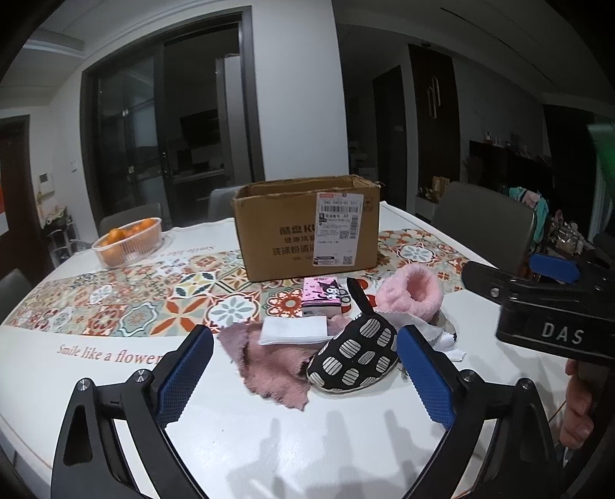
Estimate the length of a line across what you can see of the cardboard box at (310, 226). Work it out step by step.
Physical size ≈ 22.7 cm
Edges: (237, 234), (378, 219)
Size in pixels = √((378 - 237)² + (234 - 219)²) = 142 px
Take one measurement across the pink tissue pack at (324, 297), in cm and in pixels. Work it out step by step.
Physical size ≈ 5.0 cm
Edges: (302, 297), (339, 297)
Size in pixels = 339 - 302 = 37 px
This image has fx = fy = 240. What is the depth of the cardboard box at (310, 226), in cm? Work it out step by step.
Distance = focal length · physical size / size in pixels = 240 · 22.7 / 142 = 38.4 cm
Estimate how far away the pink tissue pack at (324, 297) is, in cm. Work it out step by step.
Distance = focal length · physical size / size in pixels = 240 · 5.0 / 37 = 32.4 cm
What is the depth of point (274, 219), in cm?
35.1
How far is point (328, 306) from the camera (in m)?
0.295
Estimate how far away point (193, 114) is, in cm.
279.7
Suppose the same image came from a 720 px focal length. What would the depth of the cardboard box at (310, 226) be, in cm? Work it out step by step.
Distance = focal length · physical size / size in pixels = 720 · 22.7 / 142 = 115.1 cm
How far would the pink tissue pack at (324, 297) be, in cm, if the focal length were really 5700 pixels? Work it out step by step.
Distance = focal length · physical size / size in pixels = 5700 · 5.0 / 37 = 770.3 cm
